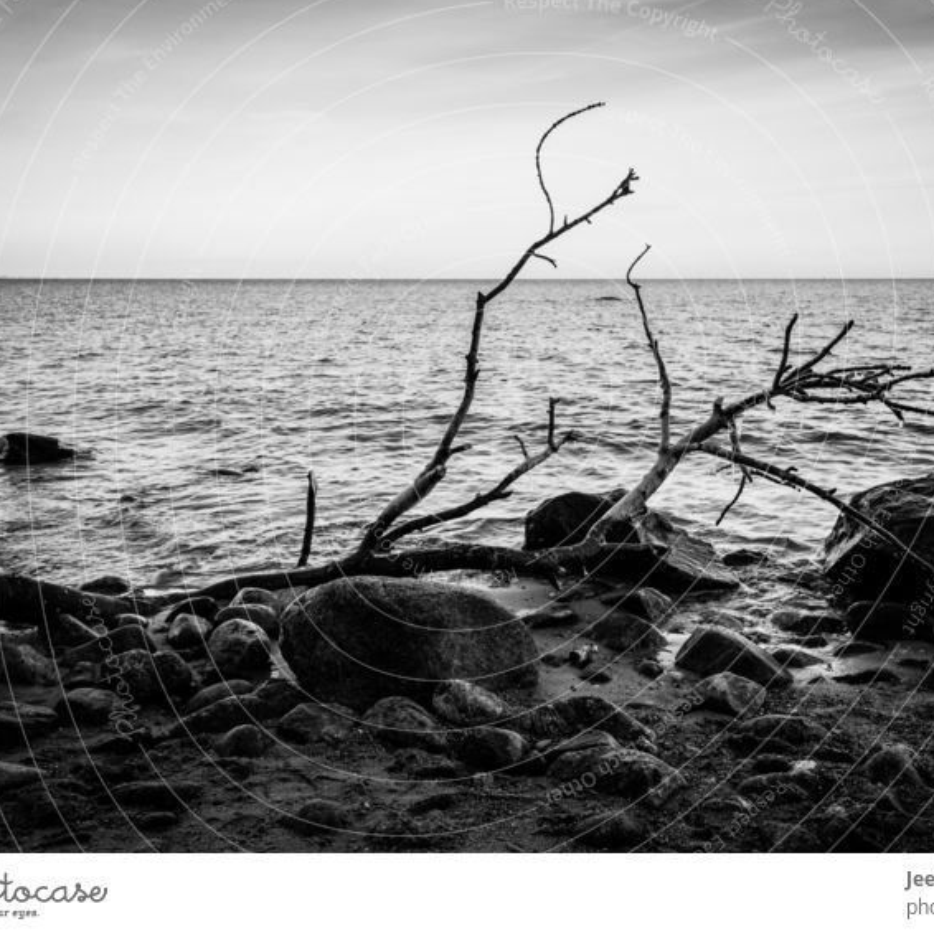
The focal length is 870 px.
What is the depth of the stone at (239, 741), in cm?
563.3
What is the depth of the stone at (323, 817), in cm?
476.4
